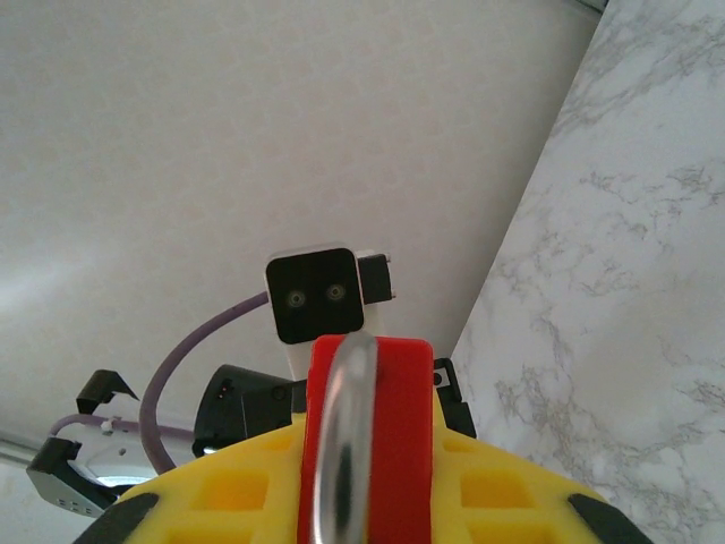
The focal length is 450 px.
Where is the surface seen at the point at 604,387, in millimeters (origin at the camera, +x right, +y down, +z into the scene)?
(201, 92, 367)

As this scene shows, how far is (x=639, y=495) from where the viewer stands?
29.9 cm

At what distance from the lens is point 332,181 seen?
710 mm

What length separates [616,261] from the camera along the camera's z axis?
0.410 meters

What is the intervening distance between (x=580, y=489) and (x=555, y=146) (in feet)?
2.116

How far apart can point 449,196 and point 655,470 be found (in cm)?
51.1

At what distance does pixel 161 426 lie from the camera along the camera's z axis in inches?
13.87

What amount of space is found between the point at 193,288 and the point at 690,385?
2.126 ft

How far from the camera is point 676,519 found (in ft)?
0.887

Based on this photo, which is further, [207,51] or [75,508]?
[207,51]

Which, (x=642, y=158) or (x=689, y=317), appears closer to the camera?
(x=689, y=317)

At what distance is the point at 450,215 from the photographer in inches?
29.01

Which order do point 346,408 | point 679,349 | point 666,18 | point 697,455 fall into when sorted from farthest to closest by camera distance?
point 666,18 → point 679,349 → point 697,455 → point 346,408

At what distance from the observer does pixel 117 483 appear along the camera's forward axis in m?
0.345

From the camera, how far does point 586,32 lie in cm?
70.7

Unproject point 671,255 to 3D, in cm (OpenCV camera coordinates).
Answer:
(24.6, -1.6, 35.2)

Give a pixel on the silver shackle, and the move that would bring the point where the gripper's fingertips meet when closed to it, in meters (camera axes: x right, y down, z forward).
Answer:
(342, 455), offset (-0.003, -0.010, -0.030)

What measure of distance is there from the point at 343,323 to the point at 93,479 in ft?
0.917
